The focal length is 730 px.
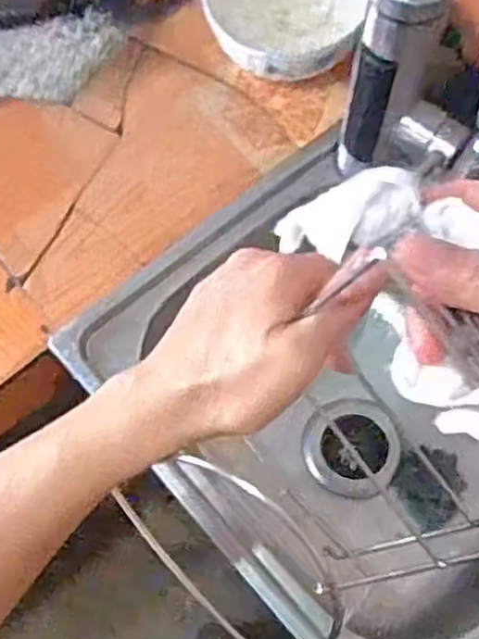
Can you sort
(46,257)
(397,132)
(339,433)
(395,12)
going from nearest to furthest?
(395,12) → (397,132) → (46,257) → (339,433)

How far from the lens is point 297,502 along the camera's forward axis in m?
0.752

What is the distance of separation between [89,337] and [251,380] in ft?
1.139

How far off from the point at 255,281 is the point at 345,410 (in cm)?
47.3

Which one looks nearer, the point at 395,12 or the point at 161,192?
the point at 395,12

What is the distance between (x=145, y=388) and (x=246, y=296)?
0.202ft

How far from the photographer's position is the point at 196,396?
0.321 metres

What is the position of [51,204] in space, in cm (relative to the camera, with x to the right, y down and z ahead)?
(-17.9, -10.7, 71.6)

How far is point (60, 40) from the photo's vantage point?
777 mm

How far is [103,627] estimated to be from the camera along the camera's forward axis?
125.7 centimetres

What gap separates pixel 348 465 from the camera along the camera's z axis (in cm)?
76.8

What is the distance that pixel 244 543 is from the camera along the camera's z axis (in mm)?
573

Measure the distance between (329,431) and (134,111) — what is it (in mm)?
377

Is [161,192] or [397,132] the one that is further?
[161,192]

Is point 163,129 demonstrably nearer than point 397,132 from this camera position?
No

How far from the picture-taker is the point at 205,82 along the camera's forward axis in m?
0.752

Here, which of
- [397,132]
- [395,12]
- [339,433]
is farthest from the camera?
[339,433]

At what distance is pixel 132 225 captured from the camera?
0.705m

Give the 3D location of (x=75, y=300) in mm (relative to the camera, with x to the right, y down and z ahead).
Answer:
(-151, -16, 679)

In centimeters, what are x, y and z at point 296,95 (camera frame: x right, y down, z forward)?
(5.4, -20.9, 74.1)

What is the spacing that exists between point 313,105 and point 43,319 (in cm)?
32.6

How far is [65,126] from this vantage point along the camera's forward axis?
0.743m

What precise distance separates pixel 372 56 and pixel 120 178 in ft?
0.869
